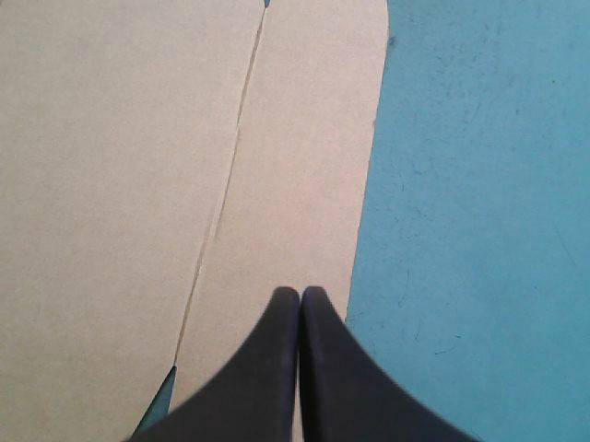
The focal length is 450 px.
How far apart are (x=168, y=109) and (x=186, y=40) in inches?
2.38

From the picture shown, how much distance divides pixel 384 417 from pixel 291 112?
294 mm

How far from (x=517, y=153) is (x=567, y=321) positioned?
0.124 metres

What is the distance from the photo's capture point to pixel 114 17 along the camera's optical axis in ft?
1.161

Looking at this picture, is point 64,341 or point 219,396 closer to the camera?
point 219,396

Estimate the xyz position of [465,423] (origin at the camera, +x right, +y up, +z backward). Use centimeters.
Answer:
(10.7, -14.1, -28.9)

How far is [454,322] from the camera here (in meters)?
0.307

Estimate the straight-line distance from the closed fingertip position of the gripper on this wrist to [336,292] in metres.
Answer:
0.188

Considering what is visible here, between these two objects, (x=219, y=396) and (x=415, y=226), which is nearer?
(x=219, y=396)

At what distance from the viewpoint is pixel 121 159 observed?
32.1cm

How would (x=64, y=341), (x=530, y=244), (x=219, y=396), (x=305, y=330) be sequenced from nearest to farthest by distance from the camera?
1. (x=219, y=396)
2. (x=305, y=330)
3. (x=64, y=341)
4. (x=530, y=244)

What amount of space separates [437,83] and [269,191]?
0.159m

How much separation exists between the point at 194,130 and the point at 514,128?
0.242m

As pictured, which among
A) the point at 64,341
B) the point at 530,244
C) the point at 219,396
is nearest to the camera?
the point at 219,396

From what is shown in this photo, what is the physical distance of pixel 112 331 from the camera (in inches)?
11.31

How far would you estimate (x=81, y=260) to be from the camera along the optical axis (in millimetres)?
299

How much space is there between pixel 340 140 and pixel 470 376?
0.598 feet

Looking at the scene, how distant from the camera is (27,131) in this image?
32.1 centimetres

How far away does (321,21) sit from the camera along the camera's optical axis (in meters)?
0.367

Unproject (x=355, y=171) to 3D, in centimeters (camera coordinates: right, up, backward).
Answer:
(4.5, 2.0, -33.2)

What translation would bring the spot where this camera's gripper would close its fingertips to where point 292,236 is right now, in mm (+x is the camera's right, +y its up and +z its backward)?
(-2, 7, -192)

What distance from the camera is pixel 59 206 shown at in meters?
0.308

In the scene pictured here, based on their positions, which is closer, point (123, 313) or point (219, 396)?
point (219, 396)

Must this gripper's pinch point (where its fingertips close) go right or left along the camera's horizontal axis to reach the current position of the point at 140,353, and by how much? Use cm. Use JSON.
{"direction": "left", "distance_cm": 9.7}

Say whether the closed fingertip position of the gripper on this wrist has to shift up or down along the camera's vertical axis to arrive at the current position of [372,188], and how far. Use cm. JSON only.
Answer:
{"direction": "up", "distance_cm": 4.0}

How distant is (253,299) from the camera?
30.0cm

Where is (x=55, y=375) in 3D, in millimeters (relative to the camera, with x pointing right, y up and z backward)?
(-144, -106, -277)
